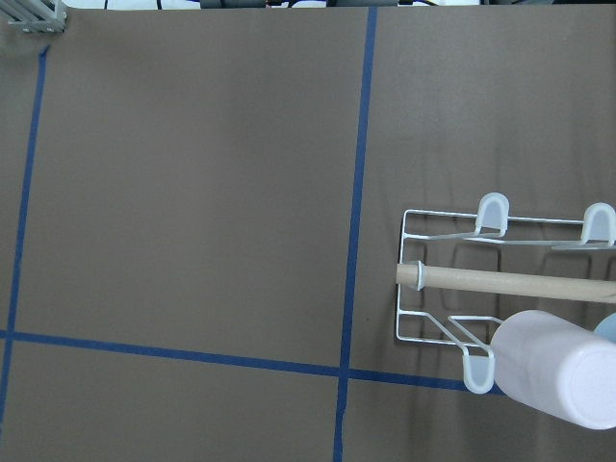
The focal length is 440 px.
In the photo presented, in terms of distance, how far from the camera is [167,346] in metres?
0.49

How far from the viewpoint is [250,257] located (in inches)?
19.22

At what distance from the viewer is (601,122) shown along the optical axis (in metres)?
0.45

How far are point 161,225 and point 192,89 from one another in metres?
0.16

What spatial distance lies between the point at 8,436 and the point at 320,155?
1.581 ft

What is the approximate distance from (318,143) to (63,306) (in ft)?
1.14

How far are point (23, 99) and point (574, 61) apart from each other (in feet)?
2.08

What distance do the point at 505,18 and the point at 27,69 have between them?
1.859 ft

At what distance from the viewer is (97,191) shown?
1.715 feet

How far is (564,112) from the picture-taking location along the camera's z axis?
455 mm

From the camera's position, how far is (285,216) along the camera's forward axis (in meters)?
0.49

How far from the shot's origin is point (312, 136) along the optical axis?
49.2cm

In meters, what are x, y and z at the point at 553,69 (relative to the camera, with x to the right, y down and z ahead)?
(0.254, -0.166, 0.460)

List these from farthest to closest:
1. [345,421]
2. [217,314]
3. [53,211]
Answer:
[53,211], [217,314], [345,421]

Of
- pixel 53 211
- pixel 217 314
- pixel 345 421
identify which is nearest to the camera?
pixel 345 421

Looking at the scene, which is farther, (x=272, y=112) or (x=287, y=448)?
(x=272, y=112)

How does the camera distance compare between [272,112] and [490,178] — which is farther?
[272,112]

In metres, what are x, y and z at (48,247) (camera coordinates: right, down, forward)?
(-0.308, 0.022, 0.525)

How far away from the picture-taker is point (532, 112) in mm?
459

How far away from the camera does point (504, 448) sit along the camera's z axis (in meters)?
0.43

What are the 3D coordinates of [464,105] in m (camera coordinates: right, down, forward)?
(0.164, -0.131, 0.470)

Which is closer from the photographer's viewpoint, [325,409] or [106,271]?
[325,409]

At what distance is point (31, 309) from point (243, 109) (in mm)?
342
